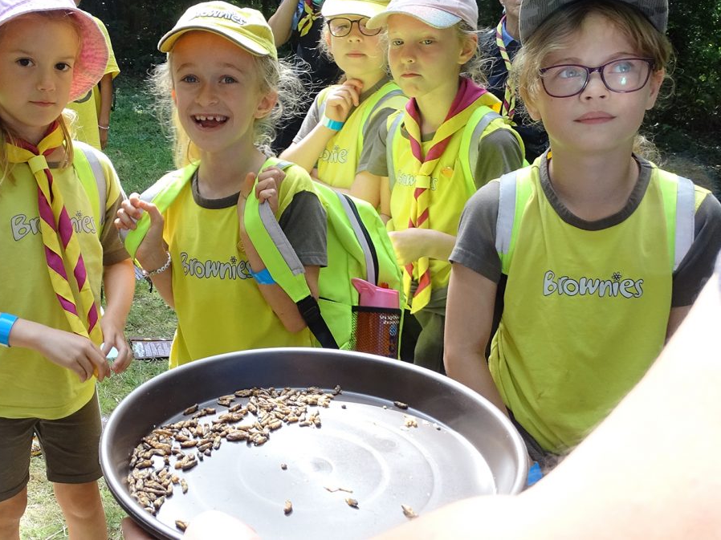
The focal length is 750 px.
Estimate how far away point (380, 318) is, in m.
2.379
